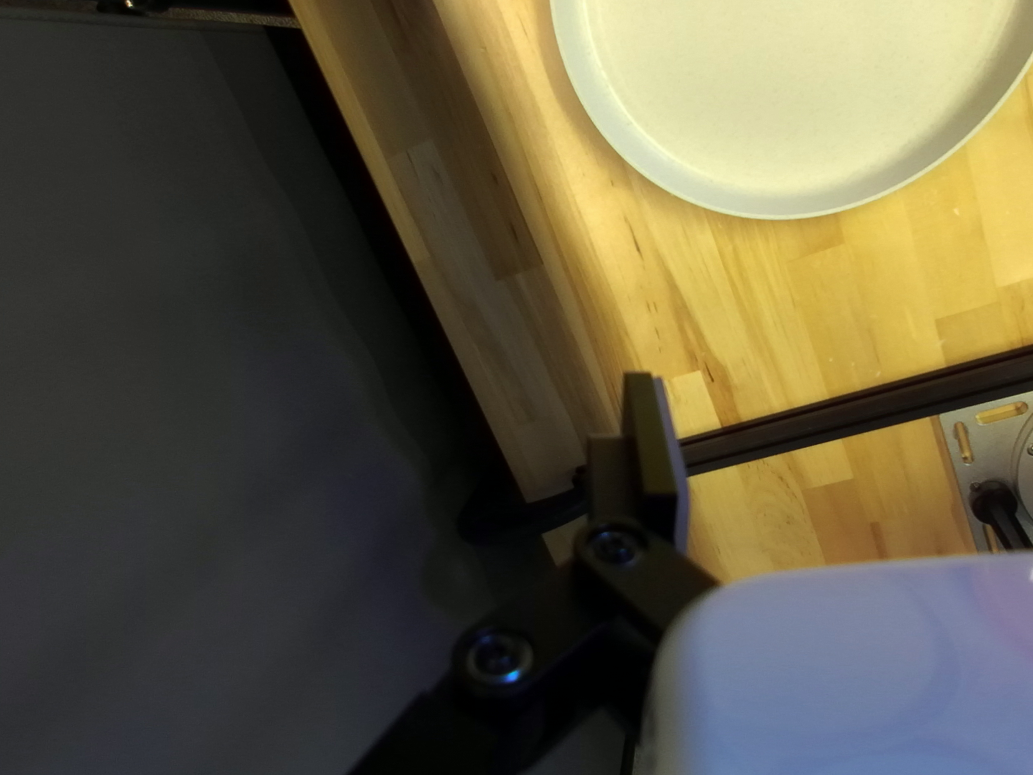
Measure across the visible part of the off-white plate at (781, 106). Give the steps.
Actual size ≈ 21.4 cm
Opposite edges: (586, 109), (995, 109)
Apparent size = 995 − 586 = 409 px
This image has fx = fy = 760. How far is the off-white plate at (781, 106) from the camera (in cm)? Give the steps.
Distance from the camera = focal length × actual size ÷ apparent size = 760 × 21.4 ÷ 409 = 39.8 cm
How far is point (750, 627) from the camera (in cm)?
7.2
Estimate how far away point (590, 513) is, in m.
0.11
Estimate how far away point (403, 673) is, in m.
0.54
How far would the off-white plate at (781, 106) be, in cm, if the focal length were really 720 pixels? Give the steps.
Distance from the camera = focal length × actual size ÷ apparent size = 720 × 21.4 ÷ 409 = 37.7 cm
